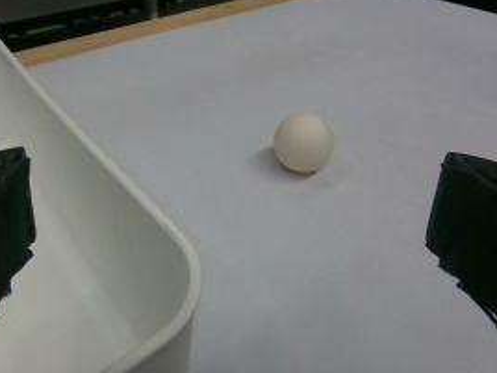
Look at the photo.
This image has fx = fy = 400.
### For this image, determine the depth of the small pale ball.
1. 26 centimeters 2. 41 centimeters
1.

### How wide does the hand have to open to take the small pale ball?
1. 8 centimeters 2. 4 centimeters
2.

